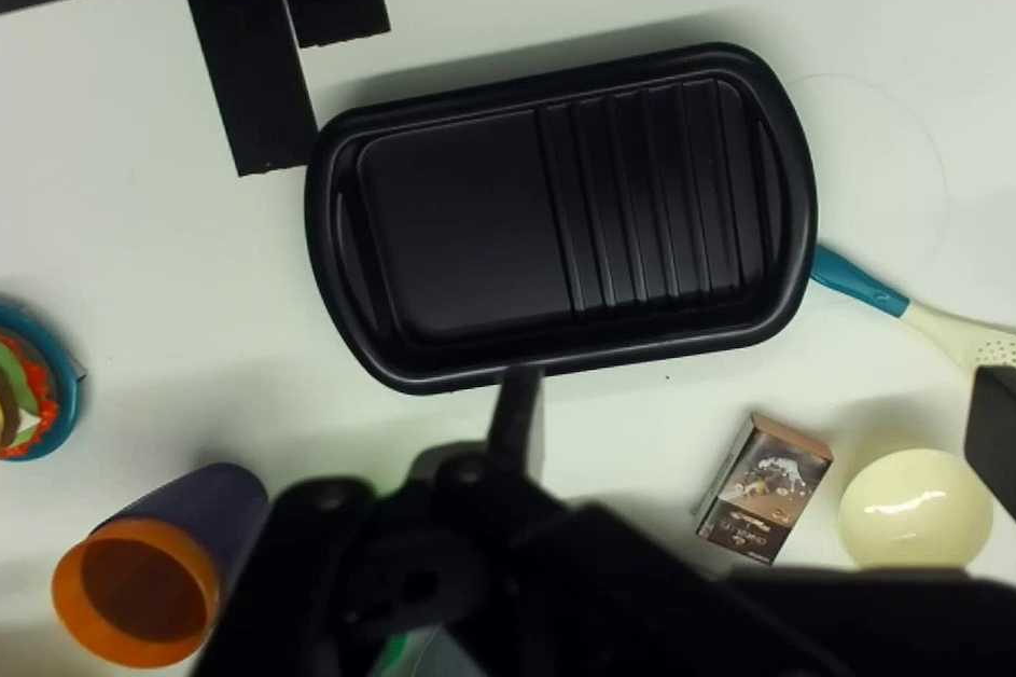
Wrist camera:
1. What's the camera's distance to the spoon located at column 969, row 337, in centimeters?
42.3 centimeters
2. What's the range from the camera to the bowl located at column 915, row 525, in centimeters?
44.7 centimeters
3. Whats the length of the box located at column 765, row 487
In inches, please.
3.1 inches
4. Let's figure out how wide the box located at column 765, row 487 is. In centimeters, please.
5.1 centimeters
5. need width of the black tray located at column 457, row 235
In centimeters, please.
15.3 centimeters
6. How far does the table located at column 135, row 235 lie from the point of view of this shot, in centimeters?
44.9 centimeters
